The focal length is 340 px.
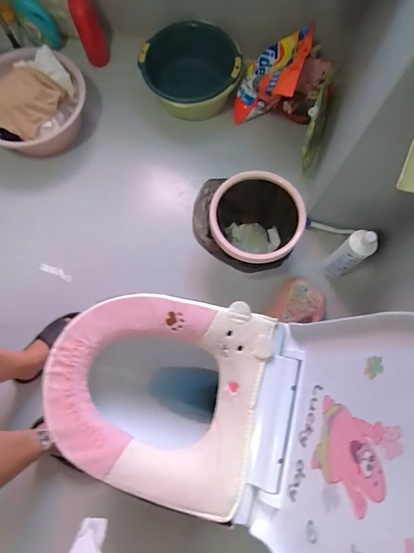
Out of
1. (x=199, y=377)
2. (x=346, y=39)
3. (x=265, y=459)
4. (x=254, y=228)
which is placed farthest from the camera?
(x=346, y=39)

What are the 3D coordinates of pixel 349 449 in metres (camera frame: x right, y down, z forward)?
(0.182, 0.222, 0.431)

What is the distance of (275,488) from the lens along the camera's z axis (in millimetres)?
588

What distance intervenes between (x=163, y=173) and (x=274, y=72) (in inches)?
21.19

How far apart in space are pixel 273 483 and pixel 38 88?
1400 mm

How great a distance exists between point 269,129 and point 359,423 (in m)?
1.175

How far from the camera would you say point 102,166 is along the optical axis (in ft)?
4.572

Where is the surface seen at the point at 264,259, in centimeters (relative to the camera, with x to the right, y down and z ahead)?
(14.9, -4.4, 87.3)

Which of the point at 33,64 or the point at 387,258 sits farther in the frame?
the point at 33,64

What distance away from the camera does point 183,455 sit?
24.84 inches

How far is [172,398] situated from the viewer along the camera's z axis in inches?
31.66

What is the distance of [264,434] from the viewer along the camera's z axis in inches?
24.44

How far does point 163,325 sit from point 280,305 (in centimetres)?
49.4

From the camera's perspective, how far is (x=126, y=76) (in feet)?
4.327

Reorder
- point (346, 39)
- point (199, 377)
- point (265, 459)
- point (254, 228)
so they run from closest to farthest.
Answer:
point (265, 459) → point (199, 377) → point (254, 228) → point (346, 39)

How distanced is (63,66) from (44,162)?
1.209 feet

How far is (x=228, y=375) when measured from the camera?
678 millimetres

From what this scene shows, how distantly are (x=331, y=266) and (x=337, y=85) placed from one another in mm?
726

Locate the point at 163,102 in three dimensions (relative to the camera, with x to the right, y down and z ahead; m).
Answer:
(-0.163, -0.654, 1.266)

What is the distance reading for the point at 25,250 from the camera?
1.338 meters

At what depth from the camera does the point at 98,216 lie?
1.342 metres

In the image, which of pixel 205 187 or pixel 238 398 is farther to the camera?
pixel 205 187
